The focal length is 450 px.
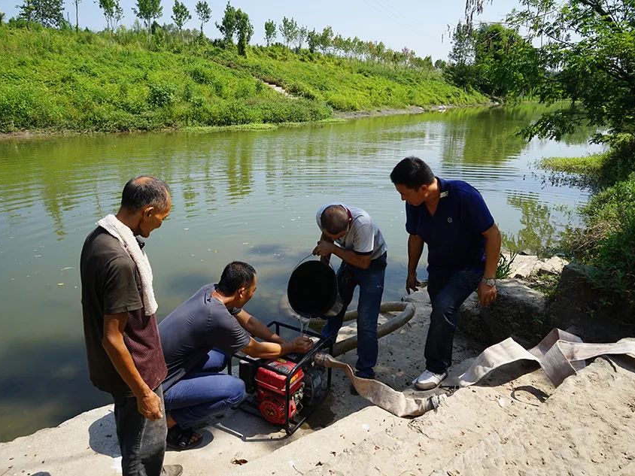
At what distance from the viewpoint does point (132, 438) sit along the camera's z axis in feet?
7.53

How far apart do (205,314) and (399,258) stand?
5025 millimetres

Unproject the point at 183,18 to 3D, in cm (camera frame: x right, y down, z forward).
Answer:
(-1570, -2570, 5281)

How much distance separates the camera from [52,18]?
5472cm

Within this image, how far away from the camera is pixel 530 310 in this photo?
13.6ft

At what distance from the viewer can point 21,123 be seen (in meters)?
19.3

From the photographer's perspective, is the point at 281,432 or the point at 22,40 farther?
the point at 22,40

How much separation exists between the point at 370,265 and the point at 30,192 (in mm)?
9689

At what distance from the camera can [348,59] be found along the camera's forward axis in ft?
206

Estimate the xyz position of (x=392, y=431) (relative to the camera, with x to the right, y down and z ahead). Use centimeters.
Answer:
(42, 108, 252)

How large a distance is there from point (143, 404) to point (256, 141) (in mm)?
18686

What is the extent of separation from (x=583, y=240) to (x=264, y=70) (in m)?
38.8

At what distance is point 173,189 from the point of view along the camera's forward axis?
1106 centimetres

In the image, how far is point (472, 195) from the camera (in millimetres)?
3336

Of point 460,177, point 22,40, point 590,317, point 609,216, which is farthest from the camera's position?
point 22,40

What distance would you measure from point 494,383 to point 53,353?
424 cm

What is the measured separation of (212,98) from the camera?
29.0 meters

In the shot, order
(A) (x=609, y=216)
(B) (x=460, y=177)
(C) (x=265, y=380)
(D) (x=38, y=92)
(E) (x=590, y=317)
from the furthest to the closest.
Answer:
(D) (x=38, y=92)
(B) (x=460, y=177)
(A) (x=609, y=216)
(E) (x=590, y=317)
(C) (x=265, y=380)

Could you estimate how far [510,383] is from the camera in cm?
291

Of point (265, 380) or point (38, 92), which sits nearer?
point (265, 380)

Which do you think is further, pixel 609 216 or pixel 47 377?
pixel 609 216

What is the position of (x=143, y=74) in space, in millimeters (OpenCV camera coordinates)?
(-10913, -10281, 28298)

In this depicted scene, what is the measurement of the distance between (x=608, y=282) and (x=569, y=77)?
9.50 meters
